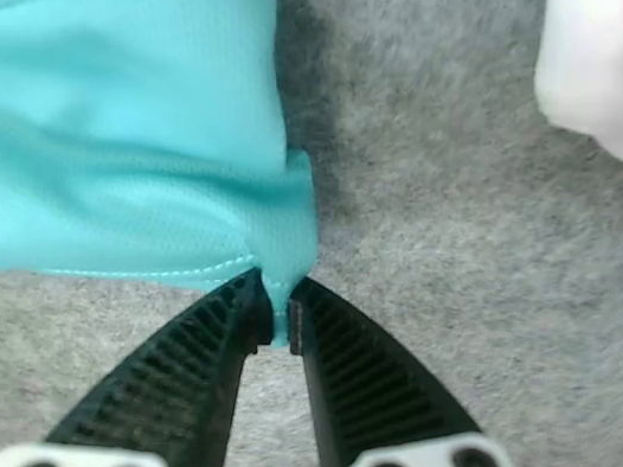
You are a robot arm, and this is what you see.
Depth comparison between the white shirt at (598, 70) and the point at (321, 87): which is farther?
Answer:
point at (321, 87)
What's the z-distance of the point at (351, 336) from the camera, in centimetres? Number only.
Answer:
11.0
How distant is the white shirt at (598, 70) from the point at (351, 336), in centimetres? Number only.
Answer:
6.5
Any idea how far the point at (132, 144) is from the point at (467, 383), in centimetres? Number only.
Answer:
12.3
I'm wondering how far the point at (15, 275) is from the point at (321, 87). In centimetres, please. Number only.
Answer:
10.4
